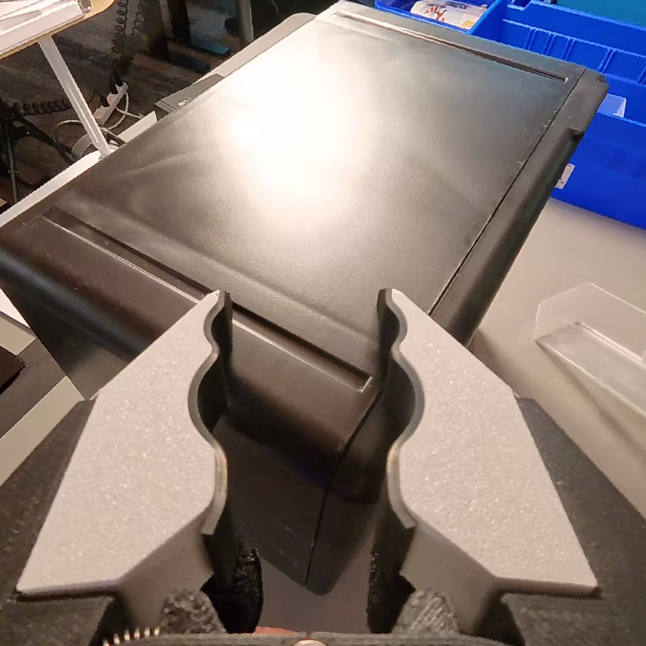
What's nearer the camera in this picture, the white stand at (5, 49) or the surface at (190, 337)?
surface at (190, 337)

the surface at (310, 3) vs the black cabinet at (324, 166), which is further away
surface at (310, 3)

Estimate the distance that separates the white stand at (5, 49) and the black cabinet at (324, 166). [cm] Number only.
32.7

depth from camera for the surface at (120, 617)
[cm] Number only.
5.9

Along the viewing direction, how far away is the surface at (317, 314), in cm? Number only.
15.0

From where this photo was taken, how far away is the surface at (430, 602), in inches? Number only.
2.3

